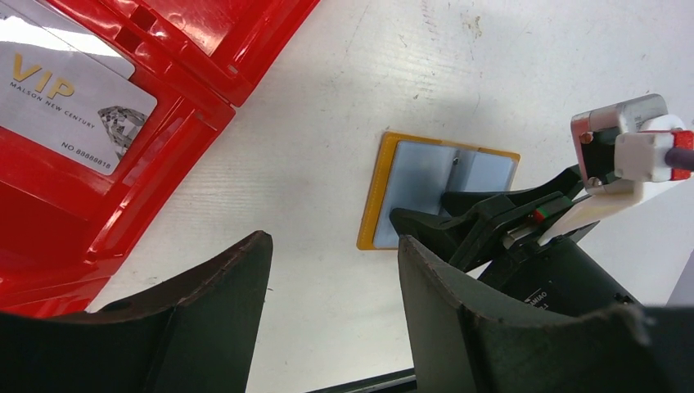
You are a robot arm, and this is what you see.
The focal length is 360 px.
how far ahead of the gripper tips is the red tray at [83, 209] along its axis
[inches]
1.7

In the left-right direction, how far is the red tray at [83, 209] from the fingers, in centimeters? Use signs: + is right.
-15.1

